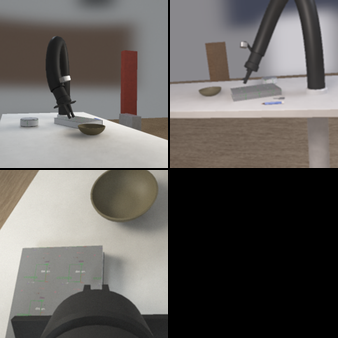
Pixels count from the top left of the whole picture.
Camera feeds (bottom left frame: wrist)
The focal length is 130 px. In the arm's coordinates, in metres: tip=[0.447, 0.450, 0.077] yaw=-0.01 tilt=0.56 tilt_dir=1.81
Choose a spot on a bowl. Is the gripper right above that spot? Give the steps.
Bowl: pixel (124, 193)
Where the gripper would land: (97, 289)
Gap right in the image ≈ 0.050 m
Gap up in the image ≈ 0.187 m
Image right, in the arm's axes = (cos(yaw), sin(yaw)) = (cos(-0.01), sin(-0.01)) = (1.000, -0.010)
Image up, in the arm's axes = (-sin(yaw), cos(yaw)) = (0.010, 1.000)
Move = gap right × image right + gap up × image up = 0.050 × (1.000, -0.010) + 0.187 × (0.010, 1.000) = (0.052, 0.186) m
New position = tip + move = (0.447, 0.450) + (0.052, 0.186) = (0.499, 0.636) m
Length of the move = √(0.052² + 0.186²) = 0.193 m
Lined up (within 0.02 m)? 0.193 ≥ 0.02, so no
